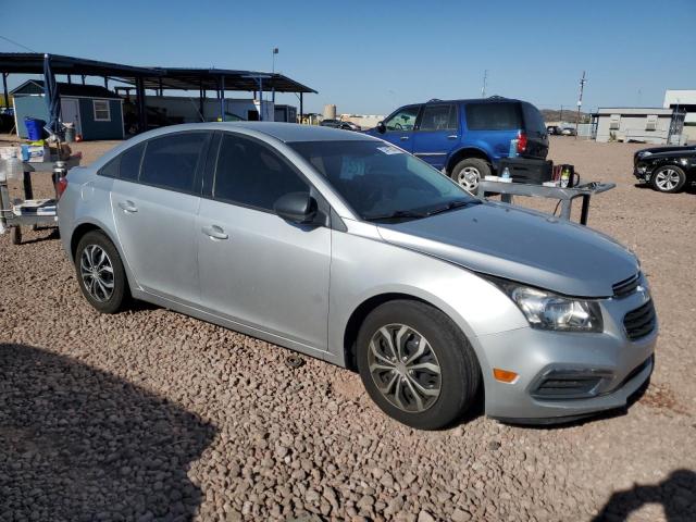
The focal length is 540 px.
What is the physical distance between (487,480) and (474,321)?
2.61 feet

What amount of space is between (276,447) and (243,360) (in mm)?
1081

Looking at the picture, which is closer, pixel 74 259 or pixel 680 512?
pixel 680 512

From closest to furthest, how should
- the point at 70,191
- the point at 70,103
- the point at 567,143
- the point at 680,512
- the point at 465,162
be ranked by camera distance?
the point at 680,512 → the point at 70,191 → the point at 465,162 → the point at 70,103 → the point at 567,143

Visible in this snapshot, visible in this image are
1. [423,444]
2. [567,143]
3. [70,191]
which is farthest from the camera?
[567,143]

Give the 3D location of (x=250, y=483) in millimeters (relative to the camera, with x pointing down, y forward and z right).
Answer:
(1078, 2605, -472)

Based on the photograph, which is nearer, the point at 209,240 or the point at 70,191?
the point at 209,240

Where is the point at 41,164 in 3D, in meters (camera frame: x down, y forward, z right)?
(-1.27, 7.11, -4.05)

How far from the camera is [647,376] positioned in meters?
3.11

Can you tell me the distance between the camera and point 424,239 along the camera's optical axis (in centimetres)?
298

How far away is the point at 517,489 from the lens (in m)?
2.62

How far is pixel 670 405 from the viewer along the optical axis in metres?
3.34

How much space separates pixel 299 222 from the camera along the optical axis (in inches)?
127

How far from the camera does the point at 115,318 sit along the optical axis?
14.9 feet

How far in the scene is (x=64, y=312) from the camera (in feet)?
15.3

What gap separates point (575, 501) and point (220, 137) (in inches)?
124

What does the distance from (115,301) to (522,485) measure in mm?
3395

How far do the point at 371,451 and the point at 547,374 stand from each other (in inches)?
39.3

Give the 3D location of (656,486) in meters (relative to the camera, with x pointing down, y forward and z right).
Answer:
(1.10, 2.63, 1.51)

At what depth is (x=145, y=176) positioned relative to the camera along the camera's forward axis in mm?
4211

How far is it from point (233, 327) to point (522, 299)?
6.52ft

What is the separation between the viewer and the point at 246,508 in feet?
8.00

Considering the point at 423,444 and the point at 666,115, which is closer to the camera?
the point at 423,444
